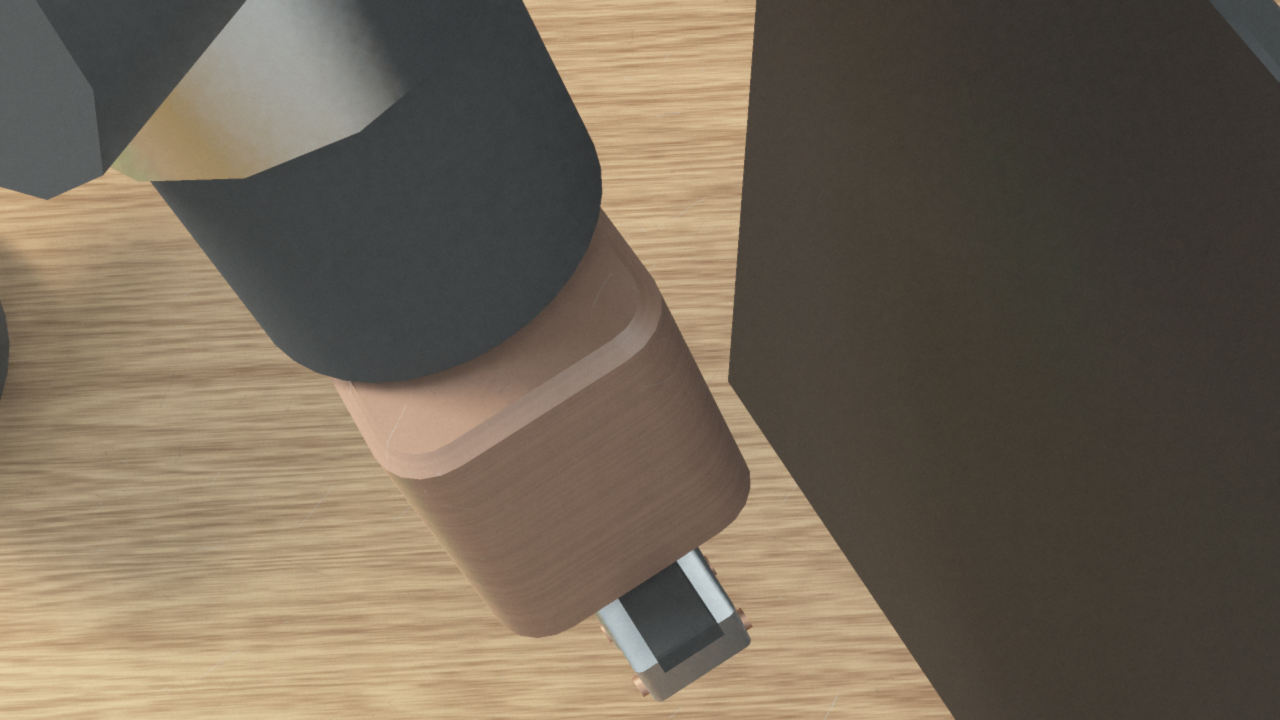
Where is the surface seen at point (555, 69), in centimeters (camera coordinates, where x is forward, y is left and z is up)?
(36.1, 1.4, 4.8)

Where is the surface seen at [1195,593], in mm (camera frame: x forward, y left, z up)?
(411, -105, -44)

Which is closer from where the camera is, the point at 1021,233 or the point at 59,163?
the point at 59,163

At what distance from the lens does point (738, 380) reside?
63.1cm

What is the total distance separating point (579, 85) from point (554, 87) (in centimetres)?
50.4

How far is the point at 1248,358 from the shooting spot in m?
0.35

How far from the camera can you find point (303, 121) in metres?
0.30

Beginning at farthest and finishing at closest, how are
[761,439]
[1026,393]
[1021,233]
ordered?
[761,439]
[1026,393]
[1021,233]

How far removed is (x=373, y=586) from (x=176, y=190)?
445 millimetres

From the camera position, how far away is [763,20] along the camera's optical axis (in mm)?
473

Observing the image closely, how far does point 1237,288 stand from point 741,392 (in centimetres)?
30.0

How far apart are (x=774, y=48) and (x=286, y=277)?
168 millimetres

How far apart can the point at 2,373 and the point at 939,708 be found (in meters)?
0.36

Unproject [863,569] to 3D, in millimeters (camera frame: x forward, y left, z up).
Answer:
(607, -62, -58)

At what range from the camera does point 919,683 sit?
746 mm

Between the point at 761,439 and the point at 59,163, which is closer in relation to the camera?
the point at 59,163

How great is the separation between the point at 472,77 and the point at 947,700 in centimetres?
31.9

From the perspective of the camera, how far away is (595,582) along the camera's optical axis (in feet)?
1.29

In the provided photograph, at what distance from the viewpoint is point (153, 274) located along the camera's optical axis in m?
0.82

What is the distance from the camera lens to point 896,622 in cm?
60.2

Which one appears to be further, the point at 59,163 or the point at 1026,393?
the point at 1026,393

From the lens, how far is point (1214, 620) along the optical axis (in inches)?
16.11

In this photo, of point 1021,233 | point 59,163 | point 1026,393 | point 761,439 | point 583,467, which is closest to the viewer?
point 59,163
